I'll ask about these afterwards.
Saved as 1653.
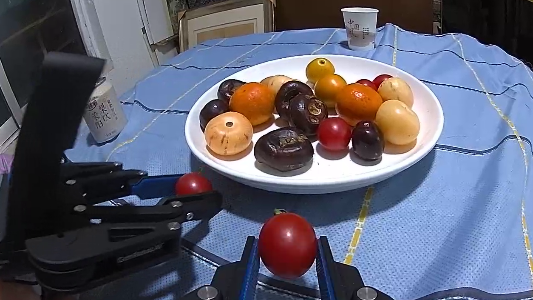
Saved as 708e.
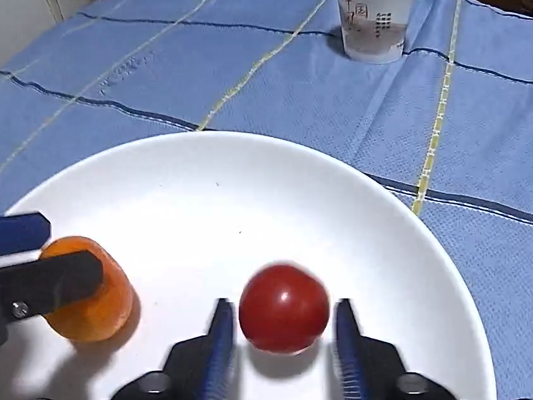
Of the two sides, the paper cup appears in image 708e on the right.
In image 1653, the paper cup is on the right.
